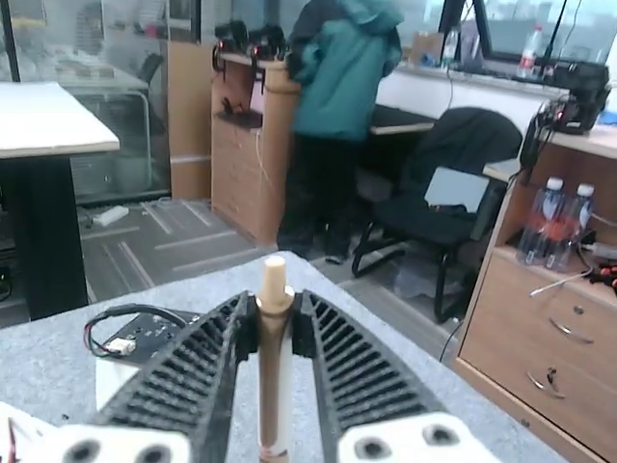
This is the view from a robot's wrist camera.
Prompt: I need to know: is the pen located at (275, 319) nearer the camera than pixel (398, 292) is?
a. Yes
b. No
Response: a. Yes

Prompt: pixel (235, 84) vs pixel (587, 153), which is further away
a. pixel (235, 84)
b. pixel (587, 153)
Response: a. pixel (235, 84)

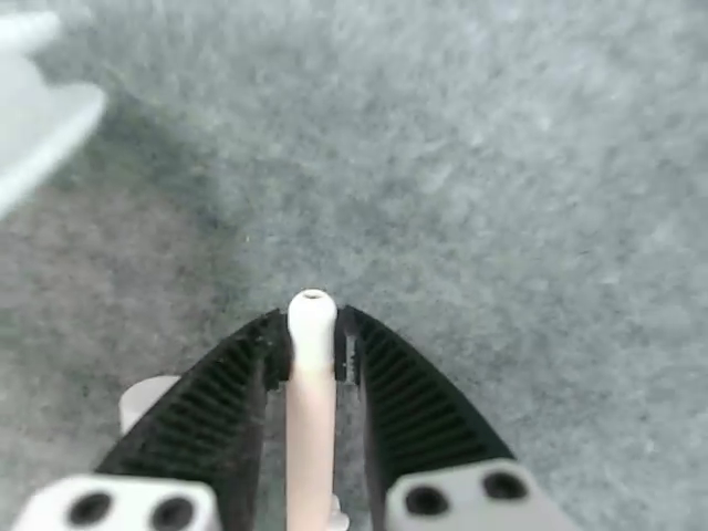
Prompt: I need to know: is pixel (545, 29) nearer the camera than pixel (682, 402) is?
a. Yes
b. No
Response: a. Yes

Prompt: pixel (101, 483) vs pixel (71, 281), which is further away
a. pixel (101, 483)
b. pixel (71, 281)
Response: b. pixel (71, 281)

